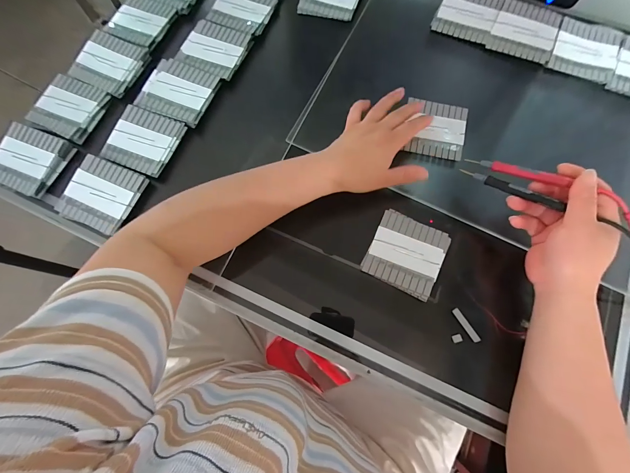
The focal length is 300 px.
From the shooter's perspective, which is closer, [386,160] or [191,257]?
[191,257]

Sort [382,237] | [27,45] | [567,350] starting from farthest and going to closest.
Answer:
[27,45]
[382,237]
[567,350]

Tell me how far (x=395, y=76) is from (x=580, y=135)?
0.26 meters

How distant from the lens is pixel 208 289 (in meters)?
0.33

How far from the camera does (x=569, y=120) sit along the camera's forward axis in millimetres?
401

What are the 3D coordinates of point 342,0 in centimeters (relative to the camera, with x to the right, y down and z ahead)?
(3.9, -33.4, 42.4)

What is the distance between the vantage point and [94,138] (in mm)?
377

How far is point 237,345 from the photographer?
1.648 feet

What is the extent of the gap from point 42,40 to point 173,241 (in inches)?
53.83

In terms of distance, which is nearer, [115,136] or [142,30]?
[115,136]

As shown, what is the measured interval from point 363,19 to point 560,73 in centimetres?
26.9

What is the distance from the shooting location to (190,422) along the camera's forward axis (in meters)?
0.21

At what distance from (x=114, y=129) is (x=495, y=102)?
1.629 feet

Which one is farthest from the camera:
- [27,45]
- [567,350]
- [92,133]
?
[27,45]

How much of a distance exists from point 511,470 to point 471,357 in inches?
25.89

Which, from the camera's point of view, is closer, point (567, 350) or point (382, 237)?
point (567, 350)

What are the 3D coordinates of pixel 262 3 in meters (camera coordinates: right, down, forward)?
(-0.075, -0.331, 0.426)

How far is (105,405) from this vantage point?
0.526ft

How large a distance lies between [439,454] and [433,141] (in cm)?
44.1

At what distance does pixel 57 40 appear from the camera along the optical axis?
108.2 centimetres

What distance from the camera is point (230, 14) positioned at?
0.42 m

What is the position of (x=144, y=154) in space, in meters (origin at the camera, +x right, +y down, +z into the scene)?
(-0.205, -0.099, 0.360)

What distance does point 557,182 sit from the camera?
287 mm
